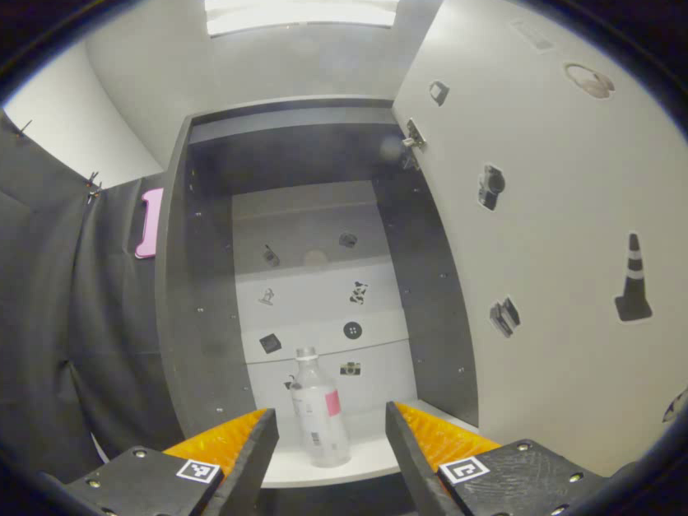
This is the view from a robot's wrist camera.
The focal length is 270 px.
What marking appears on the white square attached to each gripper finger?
Each white square bears a black-and-white, code-like marker pattern.
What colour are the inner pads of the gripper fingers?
Orange.
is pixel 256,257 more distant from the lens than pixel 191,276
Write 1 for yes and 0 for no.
1
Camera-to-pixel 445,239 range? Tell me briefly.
Around 37.1 centimeters.
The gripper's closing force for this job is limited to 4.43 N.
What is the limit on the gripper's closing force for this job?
The gripper's closing force is limited to 4.43 N.
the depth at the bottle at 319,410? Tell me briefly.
27.7 centimeters.
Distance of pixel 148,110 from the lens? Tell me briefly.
147.7 centimeters or so.
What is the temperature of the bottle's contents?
The temperature of the bottle's contents cannot be determined from the photo.
